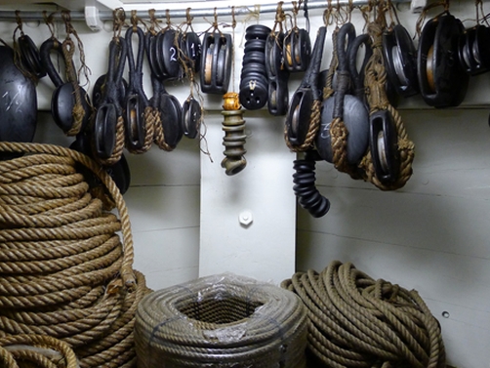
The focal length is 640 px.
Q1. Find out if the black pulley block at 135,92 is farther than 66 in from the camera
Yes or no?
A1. yes

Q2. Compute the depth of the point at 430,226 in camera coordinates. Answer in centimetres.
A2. 258.9 cm

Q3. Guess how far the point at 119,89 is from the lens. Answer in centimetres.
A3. 239.8 cm

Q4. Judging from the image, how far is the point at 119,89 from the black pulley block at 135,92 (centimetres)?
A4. 6.2 cm

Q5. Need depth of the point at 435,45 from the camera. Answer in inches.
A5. 82.3 in

